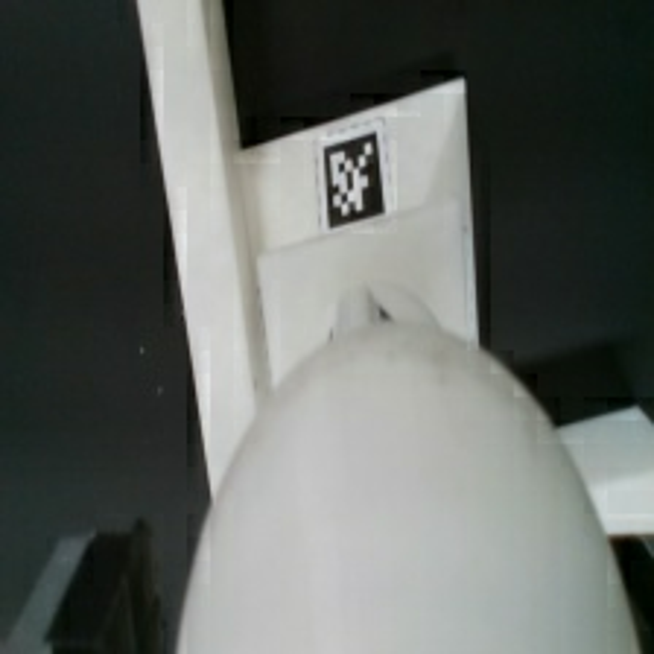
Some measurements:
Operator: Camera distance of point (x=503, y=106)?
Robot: Depth: 0.18m.
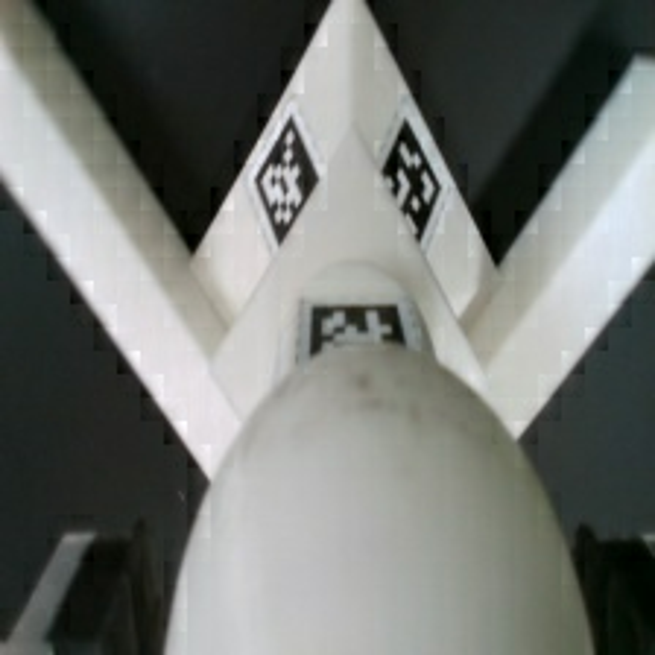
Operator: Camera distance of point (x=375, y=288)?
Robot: Depth: 0.11m.
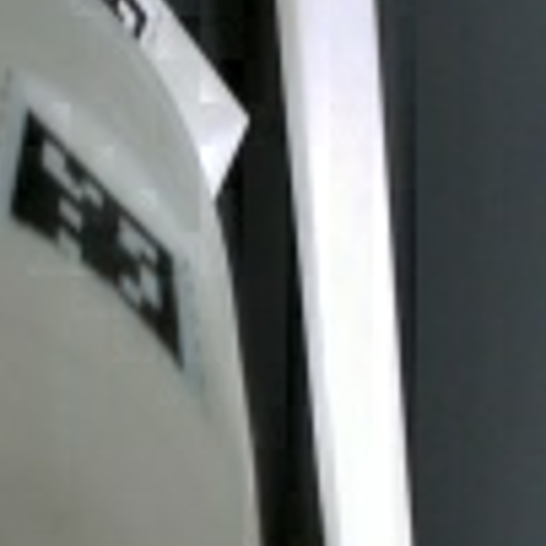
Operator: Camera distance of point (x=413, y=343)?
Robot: Depth: 0.27m.
